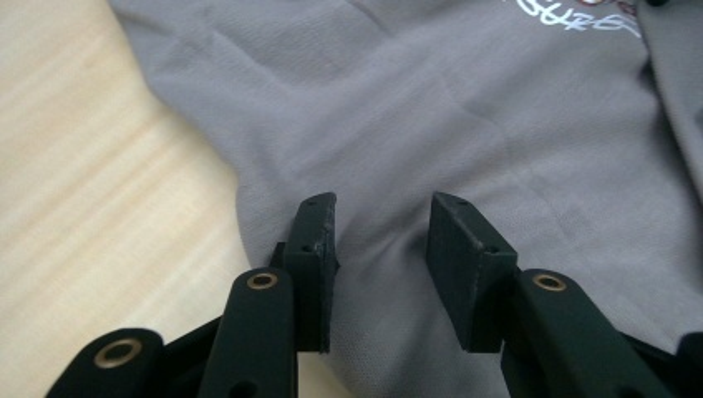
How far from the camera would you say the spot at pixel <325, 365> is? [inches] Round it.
3 inches
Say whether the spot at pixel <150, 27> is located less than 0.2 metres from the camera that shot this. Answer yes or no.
yes
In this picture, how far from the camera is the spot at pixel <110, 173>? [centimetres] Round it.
14 centimetres
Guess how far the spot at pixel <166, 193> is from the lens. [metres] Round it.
0.13 metres
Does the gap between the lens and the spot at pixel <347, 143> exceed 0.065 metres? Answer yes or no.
yes
